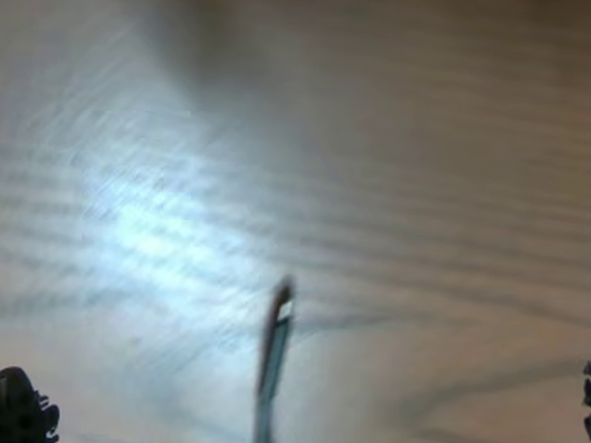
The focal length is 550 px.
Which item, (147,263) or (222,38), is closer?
(222,38)

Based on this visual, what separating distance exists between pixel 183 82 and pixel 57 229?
6.2cm

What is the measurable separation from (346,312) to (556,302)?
0.073m

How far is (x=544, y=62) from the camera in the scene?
15.4 centimetres

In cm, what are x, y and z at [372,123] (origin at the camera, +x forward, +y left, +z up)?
(16.0, -2.2, 2.9)

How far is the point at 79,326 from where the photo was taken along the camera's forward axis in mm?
189

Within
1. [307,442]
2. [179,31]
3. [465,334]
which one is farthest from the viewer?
[307,442]

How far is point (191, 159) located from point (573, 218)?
0.123 meters

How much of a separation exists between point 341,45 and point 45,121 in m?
0.086

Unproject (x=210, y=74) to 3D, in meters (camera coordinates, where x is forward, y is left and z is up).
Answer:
(0.152, 0.024, 0.041)

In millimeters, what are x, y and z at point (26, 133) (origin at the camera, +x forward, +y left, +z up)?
(157, 77, 25)

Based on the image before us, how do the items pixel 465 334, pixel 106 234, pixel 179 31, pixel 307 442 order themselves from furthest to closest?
pixel 307 442 → pixel 465 334 → pixel 106 234 → pixel 179 31

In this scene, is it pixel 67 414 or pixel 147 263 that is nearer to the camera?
pixel 147 263

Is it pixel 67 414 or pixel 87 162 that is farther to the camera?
pixel 67 414

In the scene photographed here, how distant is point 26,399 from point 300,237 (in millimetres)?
99

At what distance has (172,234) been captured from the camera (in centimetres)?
17.4

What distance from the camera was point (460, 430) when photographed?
22.0cm

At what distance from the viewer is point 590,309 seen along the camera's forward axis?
19.6cm

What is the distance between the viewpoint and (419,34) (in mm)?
149

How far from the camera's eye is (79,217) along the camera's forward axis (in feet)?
0.558

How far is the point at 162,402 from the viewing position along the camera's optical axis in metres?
0.207

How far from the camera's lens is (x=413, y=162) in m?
0.167

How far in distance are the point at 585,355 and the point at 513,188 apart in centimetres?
7.9
